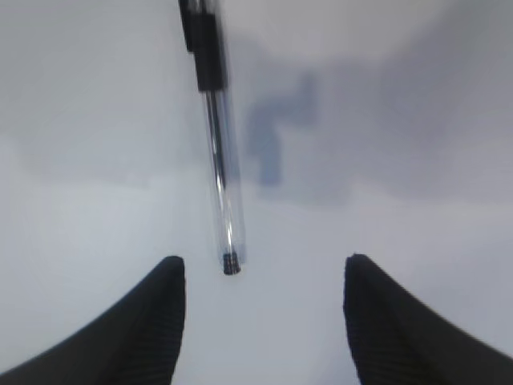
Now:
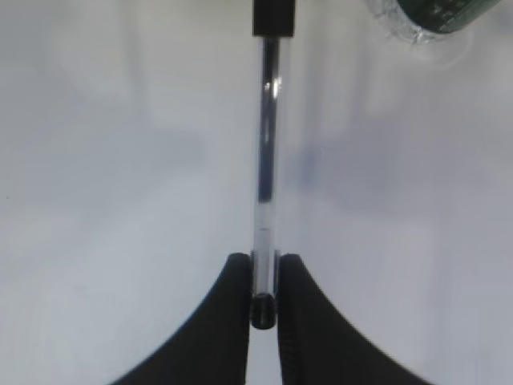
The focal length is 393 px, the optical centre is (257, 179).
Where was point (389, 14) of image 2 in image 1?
out of view
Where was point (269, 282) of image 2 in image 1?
moved
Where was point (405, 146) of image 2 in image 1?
[459, 81]
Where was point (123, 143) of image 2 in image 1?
[3, 49]
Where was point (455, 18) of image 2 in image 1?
out of view
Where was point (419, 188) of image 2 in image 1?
[467, 151]
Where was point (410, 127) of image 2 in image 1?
[475, 49]
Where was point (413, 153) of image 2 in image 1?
[470, 94]
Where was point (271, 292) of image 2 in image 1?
moved
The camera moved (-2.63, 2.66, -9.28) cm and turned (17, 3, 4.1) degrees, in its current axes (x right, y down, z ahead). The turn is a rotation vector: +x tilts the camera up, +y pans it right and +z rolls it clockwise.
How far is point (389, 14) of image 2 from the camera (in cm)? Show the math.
Same point in image 1: out of view, so can't triangulate
Depth ≈ 25.8 cm
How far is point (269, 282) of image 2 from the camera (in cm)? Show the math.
Same point in image 1: it moved, so can't triangulate
Depth ≈ 12.1 cm
